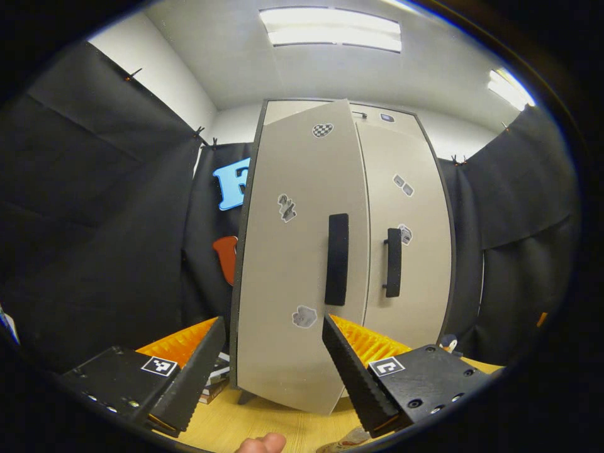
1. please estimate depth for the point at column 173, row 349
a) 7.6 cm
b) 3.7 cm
a) 7.6 cm
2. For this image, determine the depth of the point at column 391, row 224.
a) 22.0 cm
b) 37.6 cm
b) 37.6 cm
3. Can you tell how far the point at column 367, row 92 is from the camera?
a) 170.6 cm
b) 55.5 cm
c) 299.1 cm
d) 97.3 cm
a) 170.6 cm
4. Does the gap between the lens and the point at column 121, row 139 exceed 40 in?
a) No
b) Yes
a) No
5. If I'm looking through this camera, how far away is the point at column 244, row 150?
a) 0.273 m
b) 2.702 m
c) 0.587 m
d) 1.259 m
d) 1.259 m
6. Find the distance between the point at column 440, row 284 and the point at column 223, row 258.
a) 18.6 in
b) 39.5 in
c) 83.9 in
b) 39.5 in
